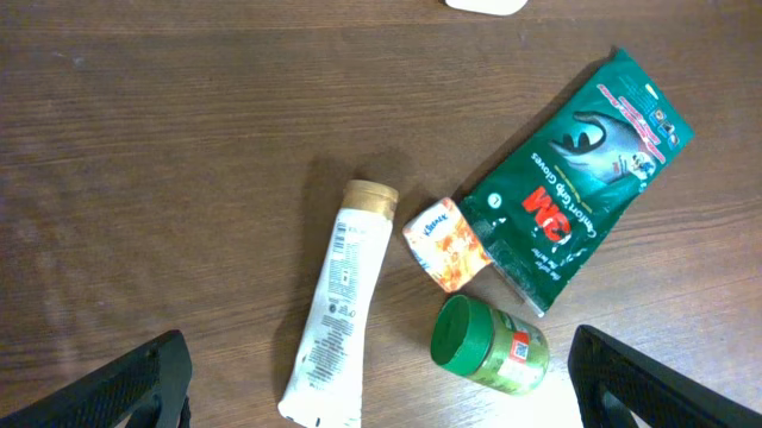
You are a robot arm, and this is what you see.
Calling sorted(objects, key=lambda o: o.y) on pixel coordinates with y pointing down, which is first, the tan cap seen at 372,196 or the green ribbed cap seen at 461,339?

the tan cap

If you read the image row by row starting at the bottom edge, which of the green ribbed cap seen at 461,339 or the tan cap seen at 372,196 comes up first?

the green ribbed cap

